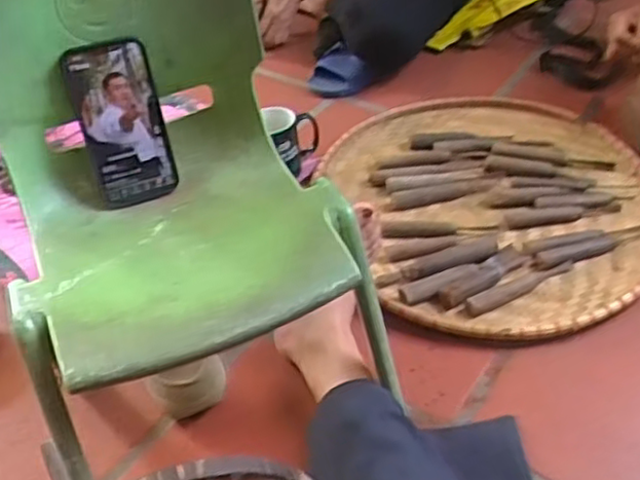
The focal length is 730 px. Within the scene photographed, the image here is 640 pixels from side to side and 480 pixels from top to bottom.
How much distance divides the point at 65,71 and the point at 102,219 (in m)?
0.143

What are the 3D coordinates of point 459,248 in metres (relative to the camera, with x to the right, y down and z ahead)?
(0.182, 0.011, 0.948)

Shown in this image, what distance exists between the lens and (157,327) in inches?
23.66

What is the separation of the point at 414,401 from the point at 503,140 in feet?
1.435

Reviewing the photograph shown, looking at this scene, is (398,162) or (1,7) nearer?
(1,7)

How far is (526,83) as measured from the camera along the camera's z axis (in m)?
1.201

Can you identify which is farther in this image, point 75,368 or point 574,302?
point 574,302

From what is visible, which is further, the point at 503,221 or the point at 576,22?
the point at 576,22

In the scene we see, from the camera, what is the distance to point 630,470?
2.542 ft

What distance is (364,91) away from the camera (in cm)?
121.4

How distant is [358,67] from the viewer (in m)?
1.187

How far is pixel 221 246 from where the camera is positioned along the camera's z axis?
670 mm

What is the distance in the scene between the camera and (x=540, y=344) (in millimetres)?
847

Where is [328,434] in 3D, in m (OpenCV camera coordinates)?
(0.008, 0.192, 0.726)

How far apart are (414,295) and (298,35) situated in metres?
0.667

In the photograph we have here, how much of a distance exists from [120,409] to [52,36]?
414 millimetres

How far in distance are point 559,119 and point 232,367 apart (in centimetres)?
63.4

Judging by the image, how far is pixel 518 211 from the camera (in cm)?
96.9

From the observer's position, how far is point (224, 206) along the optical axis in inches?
28.44

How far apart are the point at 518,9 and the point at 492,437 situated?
80.2 cm

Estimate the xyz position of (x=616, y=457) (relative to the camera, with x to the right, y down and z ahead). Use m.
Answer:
(0.321, 0.235, 0.787)

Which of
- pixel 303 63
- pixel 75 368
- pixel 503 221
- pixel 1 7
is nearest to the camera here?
pixel 75 368

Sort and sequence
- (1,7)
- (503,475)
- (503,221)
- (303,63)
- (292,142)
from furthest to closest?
(303,63) > (292,142) > (503,221) > (503,475) > (1,7)
